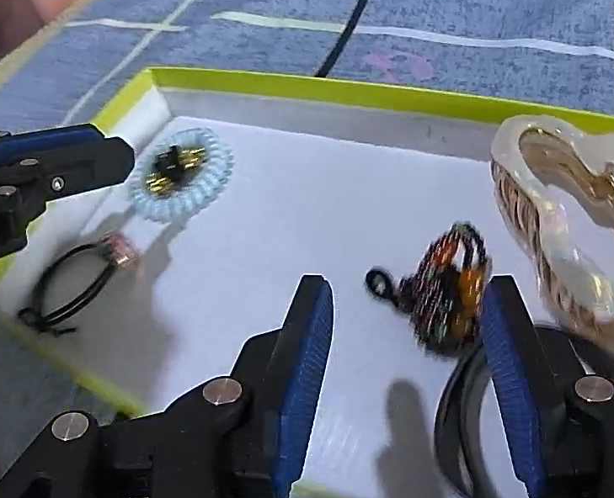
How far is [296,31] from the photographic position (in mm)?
302

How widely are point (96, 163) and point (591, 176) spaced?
18.1 cm

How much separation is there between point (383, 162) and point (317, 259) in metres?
0.05

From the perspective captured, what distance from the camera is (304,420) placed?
91 mm

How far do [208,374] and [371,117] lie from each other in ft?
0.42

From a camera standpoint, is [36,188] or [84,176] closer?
[36,188]

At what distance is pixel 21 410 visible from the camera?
19.5cm

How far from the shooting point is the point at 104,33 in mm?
377

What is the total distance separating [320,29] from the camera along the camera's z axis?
0.30 metres

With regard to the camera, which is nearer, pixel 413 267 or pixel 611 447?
pixel 611 447

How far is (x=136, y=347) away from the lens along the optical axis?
200 millimetres

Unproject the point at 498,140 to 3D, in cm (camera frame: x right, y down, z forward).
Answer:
(6.8, -3.8, 17.3)

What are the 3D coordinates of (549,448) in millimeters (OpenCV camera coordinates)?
(35, 32, 69)

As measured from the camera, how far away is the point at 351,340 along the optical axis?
18.0 centimetres

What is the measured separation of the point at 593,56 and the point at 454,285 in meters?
0.17

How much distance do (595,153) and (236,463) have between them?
0.488 feet

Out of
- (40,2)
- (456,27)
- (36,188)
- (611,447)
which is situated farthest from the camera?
(40,2)

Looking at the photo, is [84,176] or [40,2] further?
[40,2]

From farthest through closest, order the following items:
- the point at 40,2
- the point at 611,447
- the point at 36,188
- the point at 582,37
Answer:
the point at 40,2, the point at 582,37, the point at 36,188, the point at 611,447

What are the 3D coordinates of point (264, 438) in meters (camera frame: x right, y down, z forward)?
(-0.007, 0.030, 0.077)

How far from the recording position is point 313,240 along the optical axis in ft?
0.68

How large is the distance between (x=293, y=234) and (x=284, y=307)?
3.3 centimetres

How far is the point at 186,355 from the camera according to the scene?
19.3 centimetres
